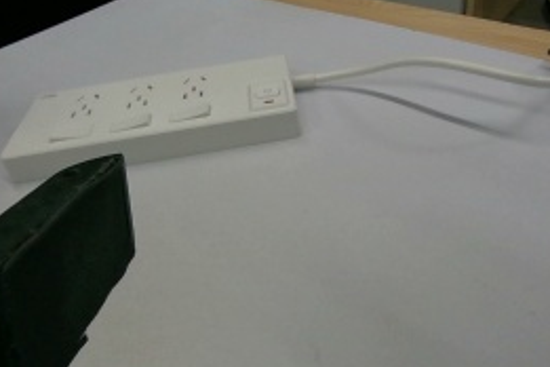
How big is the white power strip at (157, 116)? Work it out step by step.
True size ≈ 21.2 cm
Edge pixels: (8, 141), (293, 95)
Size in the image = sqrt((293 - 8)^2 + (141 - 95)^2) = 289 px
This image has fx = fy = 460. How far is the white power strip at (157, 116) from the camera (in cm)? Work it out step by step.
Distance from the camera = focal length * true size / size in the image = 460 * 21.2 / 289 = 33.7 cm
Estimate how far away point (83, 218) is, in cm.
7.5
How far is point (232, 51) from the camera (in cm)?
46.0
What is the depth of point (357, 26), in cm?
47.2
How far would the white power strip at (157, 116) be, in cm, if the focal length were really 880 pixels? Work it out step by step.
Distance from the camera = focal length * true size / size in the image = 880 * 21.2 / 289 = 64.6 cm
